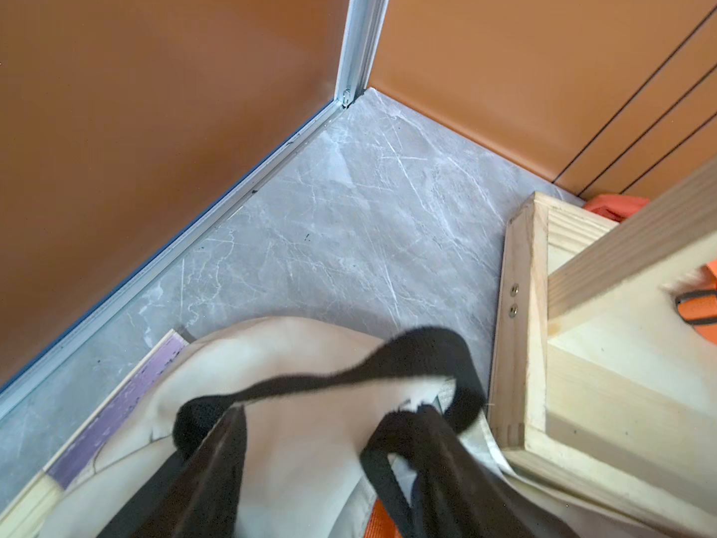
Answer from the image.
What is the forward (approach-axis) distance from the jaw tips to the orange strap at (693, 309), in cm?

approx. 20.6 cm

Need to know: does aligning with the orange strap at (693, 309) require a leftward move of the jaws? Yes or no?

no

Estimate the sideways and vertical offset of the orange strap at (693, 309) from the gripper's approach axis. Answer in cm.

right by 36.3 cm, then down by 12.7 cm

